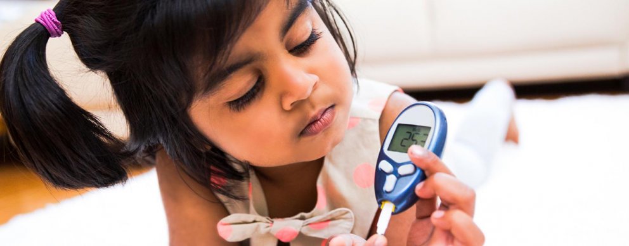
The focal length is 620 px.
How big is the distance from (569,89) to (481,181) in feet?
2.55

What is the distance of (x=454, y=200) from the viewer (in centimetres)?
52

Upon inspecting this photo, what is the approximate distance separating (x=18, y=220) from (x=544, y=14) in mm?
1208

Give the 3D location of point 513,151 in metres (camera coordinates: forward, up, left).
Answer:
(1.11, -0.05, -0.36)

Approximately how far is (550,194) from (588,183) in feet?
0.21

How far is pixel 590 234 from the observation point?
759 mm

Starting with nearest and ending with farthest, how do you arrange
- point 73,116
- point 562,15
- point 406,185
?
1. point 406,185
2. point 73,116
3. point 562,15

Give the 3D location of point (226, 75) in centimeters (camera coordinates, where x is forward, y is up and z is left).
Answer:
(57, 4, 8)

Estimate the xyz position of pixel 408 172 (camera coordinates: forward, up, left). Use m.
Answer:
(0.53, -0.04, -0.08)

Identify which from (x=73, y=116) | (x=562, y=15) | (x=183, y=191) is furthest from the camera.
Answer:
(x=562, y=15)

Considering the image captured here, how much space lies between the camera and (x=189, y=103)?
62cm

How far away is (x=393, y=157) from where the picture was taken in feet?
1.82

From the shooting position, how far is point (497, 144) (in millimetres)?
1074

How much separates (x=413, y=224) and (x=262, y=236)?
0.24 meters

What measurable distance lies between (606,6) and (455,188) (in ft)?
3.64

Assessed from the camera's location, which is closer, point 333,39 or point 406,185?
point 406,185

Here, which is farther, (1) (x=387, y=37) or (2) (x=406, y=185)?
(1) (x=387, y=37)

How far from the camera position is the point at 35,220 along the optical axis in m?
1.07

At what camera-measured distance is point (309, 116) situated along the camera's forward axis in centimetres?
62

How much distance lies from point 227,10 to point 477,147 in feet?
2.04

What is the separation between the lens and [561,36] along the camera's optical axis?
1.48m

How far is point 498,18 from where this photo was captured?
148 cm

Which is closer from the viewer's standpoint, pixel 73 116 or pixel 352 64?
pixel 73 116
